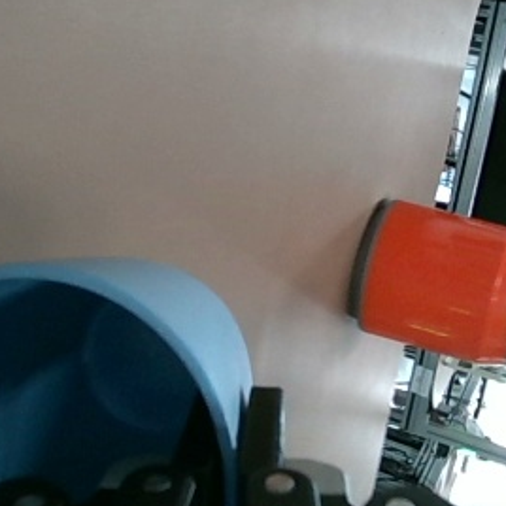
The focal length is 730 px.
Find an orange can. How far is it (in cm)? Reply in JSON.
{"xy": [442, 280], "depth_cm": 85.1}
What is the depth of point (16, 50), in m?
0.299
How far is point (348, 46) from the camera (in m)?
0.693
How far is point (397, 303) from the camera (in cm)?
87.4
